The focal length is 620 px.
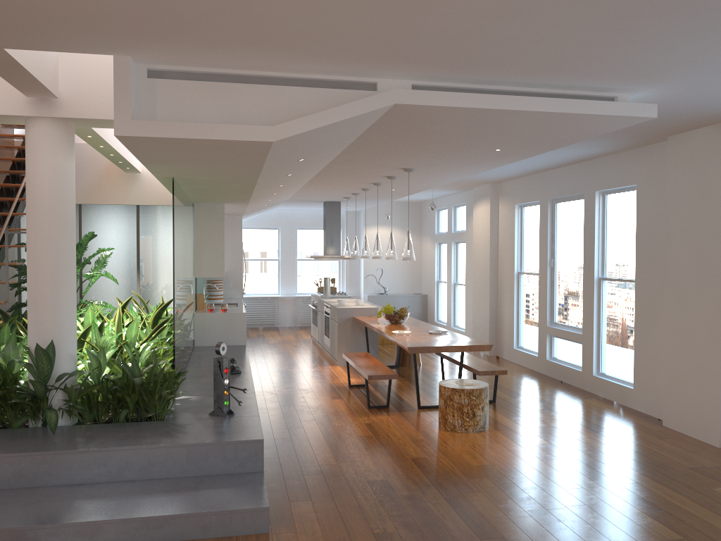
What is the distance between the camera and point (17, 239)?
331 inches

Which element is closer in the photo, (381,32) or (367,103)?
(381,32)

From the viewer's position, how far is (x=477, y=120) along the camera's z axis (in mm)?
4248

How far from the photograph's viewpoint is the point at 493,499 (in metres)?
4.11

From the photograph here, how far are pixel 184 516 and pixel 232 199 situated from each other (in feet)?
15.7

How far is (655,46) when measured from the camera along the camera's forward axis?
10.7 feet

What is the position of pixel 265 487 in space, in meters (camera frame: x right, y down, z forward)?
(-0.60, 1.36, 3.90)

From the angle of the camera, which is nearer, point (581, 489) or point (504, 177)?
point (581, 489)

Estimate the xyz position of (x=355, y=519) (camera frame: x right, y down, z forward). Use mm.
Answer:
(-28, 1513, 3795)

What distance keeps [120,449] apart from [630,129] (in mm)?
4817

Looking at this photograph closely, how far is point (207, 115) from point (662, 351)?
4.83 metres

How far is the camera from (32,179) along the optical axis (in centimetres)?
445

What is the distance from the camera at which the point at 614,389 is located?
6.84m

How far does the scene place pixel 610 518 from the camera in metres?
3.82

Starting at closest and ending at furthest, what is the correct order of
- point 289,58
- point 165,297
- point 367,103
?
point 289,58
point 367,103
point 165,297

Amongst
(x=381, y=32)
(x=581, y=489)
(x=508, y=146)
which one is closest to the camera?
(x=381, y=32)

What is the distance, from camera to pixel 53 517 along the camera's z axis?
346cm

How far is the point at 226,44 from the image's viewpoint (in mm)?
3266

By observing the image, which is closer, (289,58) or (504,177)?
(289,58)

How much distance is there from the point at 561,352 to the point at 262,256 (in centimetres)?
741

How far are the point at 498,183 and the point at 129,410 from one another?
686cm

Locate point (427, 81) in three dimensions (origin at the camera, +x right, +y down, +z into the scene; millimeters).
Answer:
(426, -1197, 3953)

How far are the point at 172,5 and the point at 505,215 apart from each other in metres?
7.41
